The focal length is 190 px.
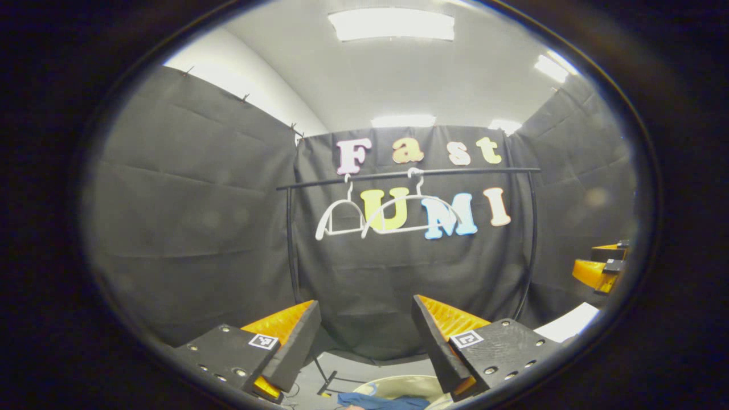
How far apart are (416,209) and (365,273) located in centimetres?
54.4

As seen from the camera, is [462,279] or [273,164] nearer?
[462,279]

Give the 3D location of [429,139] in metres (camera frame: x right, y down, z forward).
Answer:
(0.468, -0.554, 1.145)

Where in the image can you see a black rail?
(409,173)

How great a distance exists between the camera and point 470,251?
35.09 inches

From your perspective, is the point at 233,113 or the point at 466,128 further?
the point at 466,128

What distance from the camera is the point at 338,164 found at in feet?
4.337

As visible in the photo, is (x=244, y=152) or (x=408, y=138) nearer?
(x=244, y=152)

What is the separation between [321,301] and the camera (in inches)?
41.91

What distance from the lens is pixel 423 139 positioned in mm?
1167

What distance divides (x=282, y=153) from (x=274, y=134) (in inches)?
7.92

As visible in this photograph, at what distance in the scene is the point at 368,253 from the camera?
1.077 meters

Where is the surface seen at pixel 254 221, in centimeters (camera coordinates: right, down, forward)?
(-67.7, 9.2, 98.9)

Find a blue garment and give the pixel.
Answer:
(382,402)

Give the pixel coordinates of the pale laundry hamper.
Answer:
[399,384]

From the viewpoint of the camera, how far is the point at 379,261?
3.423 feet

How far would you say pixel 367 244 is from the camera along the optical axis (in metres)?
1.095

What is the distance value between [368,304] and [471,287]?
0.625m

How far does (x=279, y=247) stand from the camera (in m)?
1.140

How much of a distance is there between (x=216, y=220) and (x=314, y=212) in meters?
0.662
